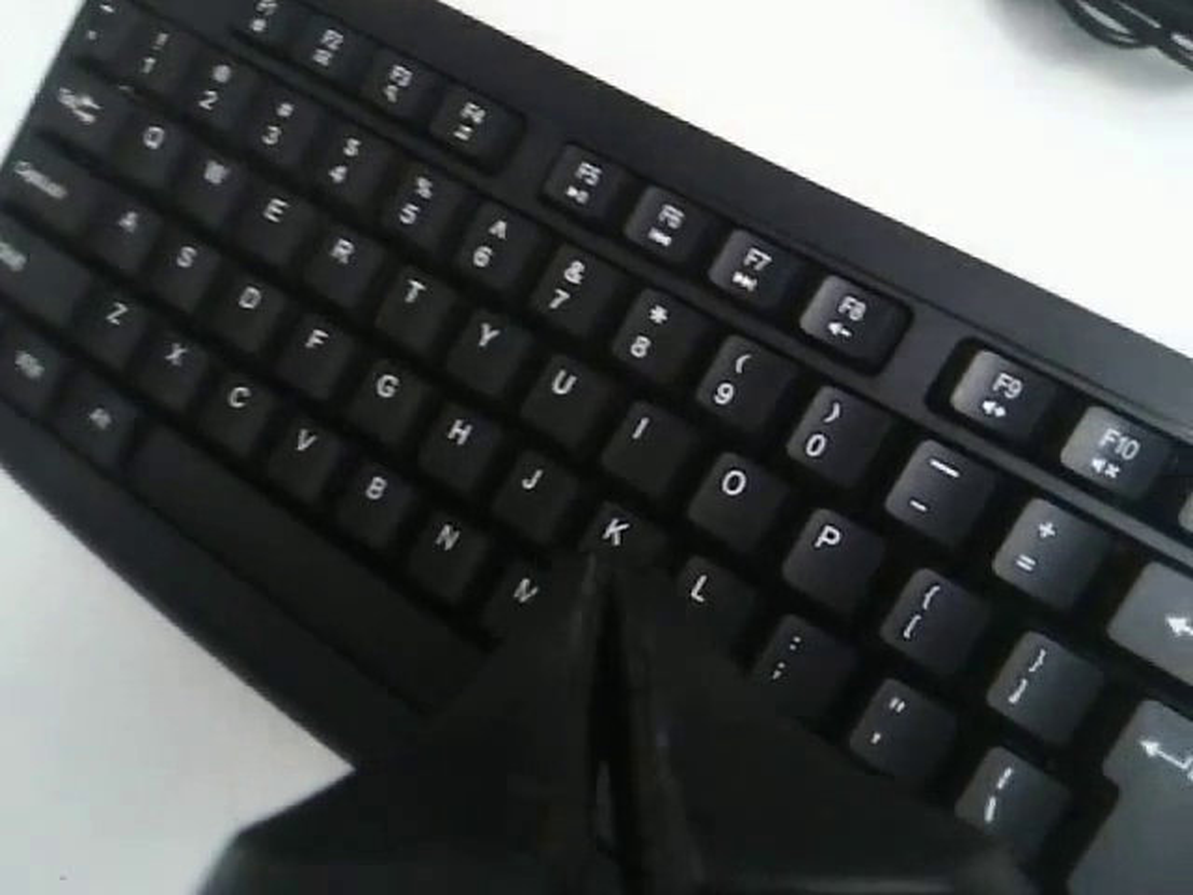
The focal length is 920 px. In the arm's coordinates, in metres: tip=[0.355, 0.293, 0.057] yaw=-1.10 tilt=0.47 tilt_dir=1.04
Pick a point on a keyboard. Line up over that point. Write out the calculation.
Keyboard: at (386, 316)
Going straight down, the gripper lands at: (672, 603)
Gap right in the image ≈ -0.062 m
Gap up in the image ≈ 0.055 m
Image right, in the arm's axes = (cos(yaw), sin(yaw)) = (cos(-1.10), sin(-1.10)) = (0.454, -0.891)
Image up, in the arm's axes = (-sin(yaw), cos(yaw)) = (0.891, 0.454)
Move = gap right * image right + gap up * image up = -0.062 * (0.454, -0.891) + 0.055 * (0.891, 0.454) = (0.021, 0.080) m
New position = tip + move = (0.355, 0.293) + (0.021, 0.080) = (0.376, 0.373) m
Distance to move = sqrt(0.021^2 + 0.080^2) = 0.083 m
Lined up before the move (within 0.02 m)? 0.083 >= 0.02, so no
